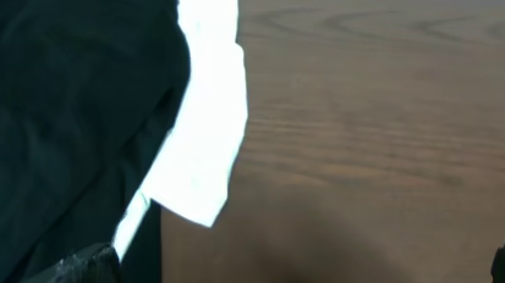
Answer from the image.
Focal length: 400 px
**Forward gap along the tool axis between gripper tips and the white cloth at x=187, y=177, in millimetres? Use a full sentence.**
The white cloth at x=187, y=177 lies ahead of the gripper tips, along the gripper axis, by 171 millimetres.

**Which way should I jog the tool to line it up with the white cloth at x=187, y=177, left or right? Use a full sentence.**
With respect to the fingers, the white cloth at x=187, y=177 is located on the left.

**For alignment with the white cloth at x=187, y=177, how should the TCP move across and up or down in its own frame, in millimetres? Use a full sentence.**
The in-plane displacement from the gripper axis to the white cloth at x=187, y=177 amounts to 88 millimetres left and 91 millimetres down.

